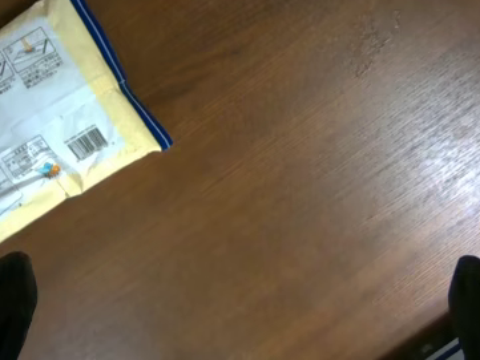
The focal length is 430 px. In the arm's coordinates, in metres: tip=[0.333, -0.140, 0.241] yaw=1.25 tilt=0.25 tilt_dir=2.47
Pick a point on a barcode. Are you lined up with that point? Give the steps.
Barcode: at (87, 145)
Going straight down, the gripper lands at: (213, 103)
Error right in the picture ~ -0.093 m
Error up in the picture ~ -0.026 m
Picture right, in the arm's axes = (cos(yaw), sin(yaw)) = (cos(1.25), sin(1.25)) = (0.315, 0.949)
Picture up, in the arm's axes = (-sin(yaw), cos(yaw)) = (-0.949, 0.315)
Move = error right * picture right + error up * picture up = -0.093 * (0.315, 0.949) + (-0.026) * (-0.949, 0.315) = (-0.005, -0.096) m
Goal = tip + move = (0.333, -0.140) + (-0.005, -0.096) = (0.328, -0.236) m
Distance to move = sqrt((-0.005)**2 + (-0.096)**2) = 0.096 m
Lined up (within 0.02 m)? 0.096 >= 0.02, so no
